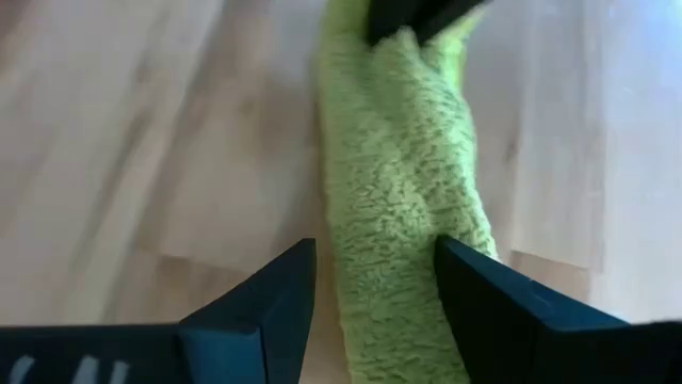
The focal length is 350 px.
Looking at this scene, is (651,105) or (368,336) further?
(651,105)

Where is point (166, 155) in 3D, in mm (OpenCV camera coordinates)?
(-57, -12, 111)

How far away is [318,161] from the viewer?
0.12 meters

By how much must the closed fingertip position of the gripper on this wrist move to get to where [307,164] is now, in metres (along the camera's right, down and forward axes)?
(-0.023, -0.028, 0.011)

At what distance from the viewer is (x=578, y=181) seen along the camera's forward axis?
0.468ft

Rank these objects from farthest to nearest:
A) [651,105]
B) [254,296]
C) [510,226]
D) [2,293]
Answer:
[651,105]
[510,226]
[2,293]
[254,296]

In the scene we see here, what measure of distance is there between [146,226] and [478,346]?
0.10 m

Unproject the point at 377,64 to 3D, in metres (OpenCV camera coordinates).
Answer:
(0.012, -0.045, 0.121)

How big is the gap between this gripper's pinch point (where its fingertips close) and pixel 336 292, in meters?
0.02

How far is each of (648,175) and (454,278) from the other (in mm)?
126

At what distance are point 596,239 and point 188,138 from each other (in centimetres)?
16.0

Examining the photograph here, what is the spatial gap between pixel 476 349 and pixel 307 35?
118 mm

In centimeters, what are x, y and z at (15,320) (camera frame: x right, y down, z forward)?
(-8.9, 3.5, 9.4)

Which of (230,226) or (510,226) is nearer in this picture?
(230,226)

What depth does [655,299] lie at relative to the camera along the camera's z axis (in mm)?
139

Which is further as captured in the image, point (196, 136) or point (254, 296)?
point (196, 136)

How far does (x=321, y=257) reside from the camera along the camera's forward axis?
11.4 centimetres

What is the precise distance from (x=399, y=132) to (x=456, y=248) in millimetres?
41

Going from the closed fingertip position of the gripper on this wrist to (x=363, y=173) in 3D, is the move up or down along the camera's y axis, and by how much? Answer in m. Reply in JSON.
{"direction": "up", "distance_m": 0.025}

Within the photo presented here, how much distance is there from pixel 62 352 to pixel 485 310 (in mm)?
73

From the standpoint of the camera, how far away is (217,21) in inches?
4.92

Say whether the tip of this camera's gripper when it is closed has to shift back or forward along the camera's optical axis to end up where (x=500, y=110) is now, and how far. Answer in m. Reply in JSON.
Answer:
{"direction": "forward", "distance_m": 0.033}

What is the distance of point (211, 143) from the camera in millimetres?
115

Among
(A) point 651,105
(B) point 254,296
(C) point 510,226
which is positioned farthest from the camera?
(A) point 651,105

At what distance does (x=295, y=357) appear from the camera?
80 millimetres

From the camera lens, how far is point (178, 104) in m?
0.12

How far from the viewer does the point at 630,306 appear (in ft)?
0.44
